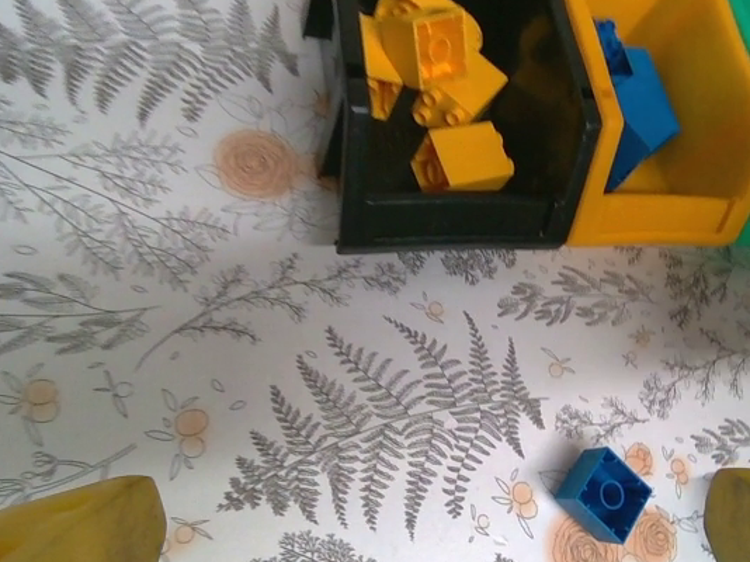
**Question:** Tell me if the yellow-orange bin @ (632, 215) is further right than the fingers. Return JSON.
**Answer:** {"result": true}

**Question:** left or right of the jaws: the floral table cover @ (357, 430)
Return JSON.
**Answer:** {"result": "left"}

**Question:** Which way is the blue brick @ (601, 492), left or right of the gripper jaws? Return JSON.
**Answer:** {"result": "right"}

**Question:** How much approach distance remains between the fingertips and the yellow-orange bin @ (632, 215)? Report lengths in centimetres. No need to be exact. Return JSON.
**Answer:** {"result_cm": 21}

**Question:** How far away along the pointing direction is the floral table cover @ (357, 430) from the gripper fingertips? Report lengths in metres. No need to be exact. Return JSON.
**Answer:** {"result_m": 0.13}

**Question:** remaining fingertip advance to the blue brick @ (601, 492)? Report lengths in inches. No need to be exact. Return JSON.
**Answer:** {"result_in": 5}

